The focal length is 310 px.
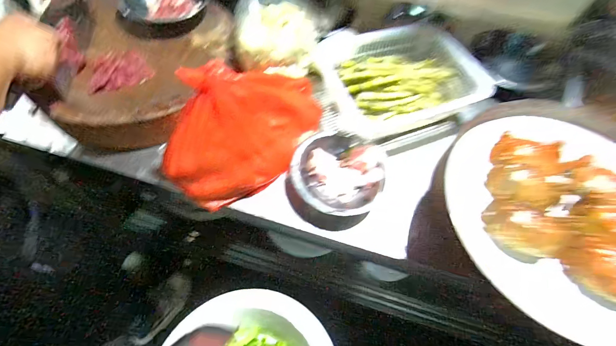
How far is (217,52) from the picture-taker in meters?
0.637

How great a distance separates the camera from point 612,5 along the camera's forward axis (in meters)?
0.823

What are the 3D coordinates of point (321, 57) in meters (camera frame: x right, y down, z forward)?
(0.028, -0.243, 0.645)

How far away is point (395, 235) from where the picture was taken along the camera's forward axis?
55.8 cm

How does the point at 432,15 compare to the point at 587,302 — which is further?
the point at 432,15

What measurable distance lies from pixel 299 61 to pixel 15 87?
1.437 ft

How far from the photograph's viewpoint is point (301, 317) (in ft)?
1.635

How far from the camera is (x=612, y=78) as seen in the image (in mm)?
742

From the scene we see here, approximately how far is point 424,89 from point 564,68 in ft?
1.206

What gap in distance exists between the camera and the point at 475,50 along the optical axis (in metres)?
0.761

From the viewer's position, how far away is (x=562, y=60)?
73.9 centimetres

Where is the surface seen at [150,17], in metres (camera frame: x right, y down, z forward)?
(-0.341, -0.335, 0.660)

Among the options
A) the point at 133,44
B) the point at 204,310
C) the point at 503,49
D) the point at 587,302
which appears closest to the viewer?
the point at 587,302

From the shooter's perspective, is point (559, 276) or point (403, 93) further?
point (403, 93)

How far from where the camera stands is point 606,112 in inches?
29.11

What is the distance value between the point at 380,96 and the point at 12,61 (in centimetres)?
59.4

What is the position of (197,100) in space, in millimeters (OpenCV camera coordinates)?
(-162, -106, 448)

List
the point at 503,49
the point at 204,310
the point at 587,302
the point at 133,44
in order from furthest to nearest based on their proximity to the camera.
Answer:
the point at 503,49, the point at 133,44, the point at 204,310, the point at 587,302

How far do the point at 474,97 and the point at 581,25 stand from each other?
62.1cm

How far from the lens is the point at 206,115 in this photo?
450 mm

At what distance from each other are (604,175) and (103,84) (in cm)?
83.5

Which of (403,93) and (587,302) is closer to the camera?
(587,302)

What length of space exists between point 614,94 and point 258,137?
853mm
